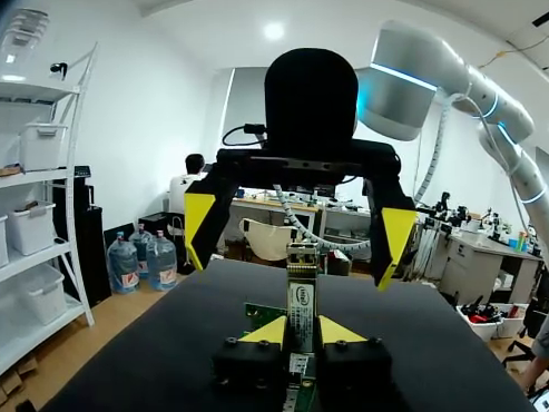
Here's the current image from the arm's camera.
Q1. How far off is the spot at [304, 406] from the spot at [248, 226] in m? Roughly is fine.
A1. 1.7 m

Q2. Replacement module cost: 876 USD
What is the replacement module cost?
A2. 876 USD

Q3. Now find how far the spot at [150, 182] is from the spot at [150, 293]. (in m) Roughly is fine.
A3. 1.3 m

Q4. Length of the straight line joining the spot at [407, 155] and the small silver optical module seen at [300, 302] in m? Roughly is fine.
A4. 3.2 m

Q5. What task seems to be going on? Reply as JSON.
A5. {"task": "handling a silver module near a green circuit board with a gripper"}

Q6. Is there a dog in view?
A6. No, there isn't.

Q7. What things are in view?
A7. Robot arm, gripper, green circuit board, silver module, shelves, water bottles, chair, person

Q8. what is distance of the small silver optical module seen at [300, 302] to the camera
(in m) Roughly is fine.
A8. 0.1 m

